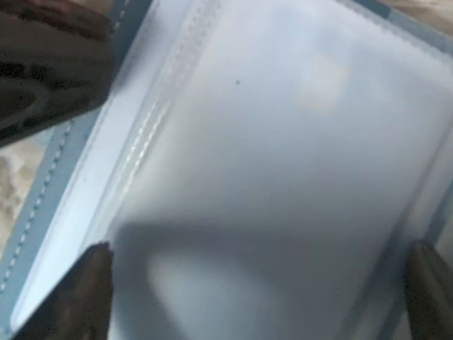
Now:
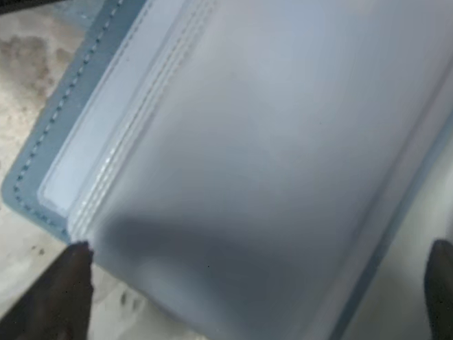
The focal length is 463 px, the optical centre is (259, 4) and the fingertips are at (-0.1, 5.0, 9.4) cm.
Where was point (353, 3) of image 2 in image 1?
[317, 101]
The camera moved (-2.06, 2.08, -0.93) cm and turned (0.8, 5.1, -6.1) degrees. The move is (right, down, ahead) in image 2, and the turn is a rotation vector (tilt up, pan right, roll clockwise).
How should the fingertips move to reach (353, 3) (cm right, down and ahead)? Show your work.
Match in image 1: (317, 101)
Lens distortion: small
Corrected for the turn = (317, 101) rotated by (-0.8, -5.1, 6.1) degrees = (265, 111)
Shift in y = 111 − 3 = 108 px
Pixels from centre = 111 − 4 = 107 px
Depth = (focal length × move down − pixels from centre × move ahead) / shift = (463 × 2.08 − 107 × (-0.93)) / 108 = (963.04 − (-99.51)) / 108 = 1062.55 / 108 = 9.8 cm
Right of the camera = (x − centre x) × depth / focal length = (353 − 259) × 9.8 / 463 = 2.0 cm
Down from the camera = (y − centre y) × depth / focal length = (3 − 4) × 9.8 / 463 = 0.0 cm
From the fingertips = (right, down, depth) − fingertips = (2.0, 0.0, 9.8) − (-0.1, 5.0, 9.4) = (2.1, -5.0, 0.4) cm
Would closing now pinch that exact spot? no
